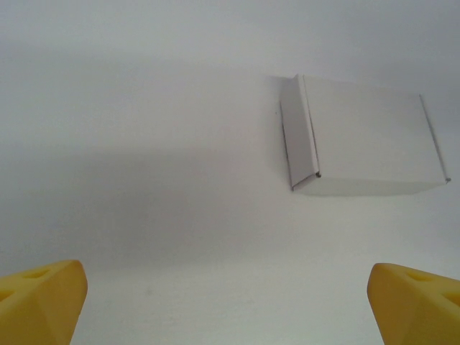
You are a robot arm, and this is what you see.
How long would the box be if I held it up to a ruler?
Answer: Roughly 6.0 inches at its longest.
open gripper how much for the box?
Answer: I'd estimate 4.2 inches.
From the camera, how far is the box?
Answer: The box sits about 9.9 inches away.
